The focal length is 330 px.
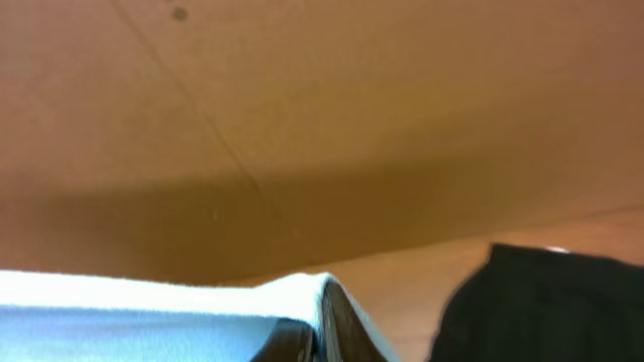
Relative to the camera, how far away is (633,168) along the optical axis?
500 millimetres

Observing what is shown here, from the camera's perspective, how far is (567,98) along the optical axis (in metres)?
0.40

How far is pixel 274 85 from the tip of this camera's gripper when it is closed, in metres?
0.32

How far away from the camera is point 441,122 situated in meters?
0.42

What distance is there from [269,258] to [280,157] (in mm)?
283

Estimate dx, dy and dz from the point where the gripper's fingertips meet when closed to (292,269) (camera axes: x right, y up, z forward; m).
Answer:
(-0.057, -0.160, 0.608)

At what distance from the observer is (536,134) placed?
1.459 feet

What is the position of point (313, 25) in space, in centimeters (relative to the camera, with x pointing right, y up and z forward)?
(-0.6, 15.6, 33.0)

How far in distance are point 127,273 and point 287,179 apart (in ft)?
1.47

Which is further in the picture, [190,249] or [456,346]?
[190,249]

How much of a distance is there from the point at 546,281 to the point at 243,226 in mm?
512

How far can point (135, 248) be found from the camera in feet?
2.02

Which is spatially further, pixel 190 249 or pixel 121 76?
pixel 190 249

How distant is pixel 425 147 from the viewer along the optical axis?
0.46m

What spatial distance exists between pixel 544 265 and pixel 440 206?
0.644 ft

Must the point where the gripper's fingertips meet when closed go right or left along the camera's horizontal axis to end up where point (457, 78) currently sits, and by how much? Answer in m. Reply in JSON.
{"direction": "right", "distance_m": 0.162}

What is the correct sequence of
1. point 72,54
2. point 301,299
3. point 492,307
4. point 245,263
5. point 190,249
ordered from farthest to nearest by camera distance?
point 245,263 > point 190,249 > point 492,307 > point 72,54 > point 301,299

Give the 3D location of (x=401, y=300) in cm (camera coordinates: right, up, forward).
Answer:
(15.1, -22.0, 59.3)

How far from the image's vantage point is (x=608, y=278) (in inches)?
19.37

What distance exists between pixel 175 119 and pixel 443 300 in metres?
0.52

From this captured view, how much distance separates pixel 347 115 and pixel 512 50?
0.641 ft

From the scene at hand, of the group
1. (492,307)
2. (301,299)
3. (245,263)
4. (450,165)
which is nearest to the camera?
(301,299)

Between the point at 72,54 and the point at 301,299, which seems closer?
the point at 301,299

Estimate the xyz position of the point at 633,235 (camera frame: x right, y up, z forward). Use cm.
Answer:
(52.1, -9.3, 53.7)

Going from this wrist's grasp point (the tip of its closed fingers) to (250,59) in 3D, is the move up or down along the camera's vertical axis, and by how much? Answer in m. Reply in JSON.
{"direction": "up", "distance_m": 0.165}

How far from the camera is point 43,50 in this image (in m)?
0.33

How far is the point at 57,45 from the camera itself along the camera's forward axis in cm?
33.2
